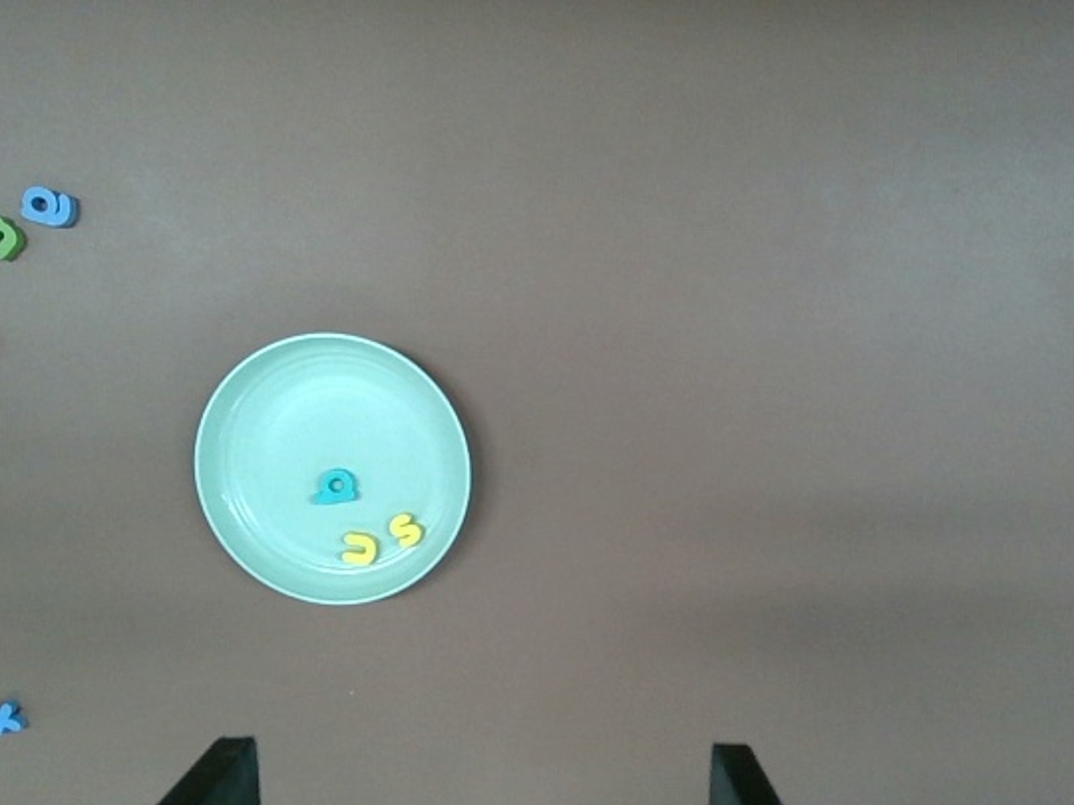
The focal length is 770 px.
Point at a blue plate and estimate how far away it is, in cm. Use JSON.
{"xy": [331, 446], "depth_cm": 57.0}
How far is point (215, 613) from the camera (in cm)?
60.0
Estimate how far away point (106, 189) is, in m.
0.54
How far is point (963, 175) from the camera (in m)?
0.54
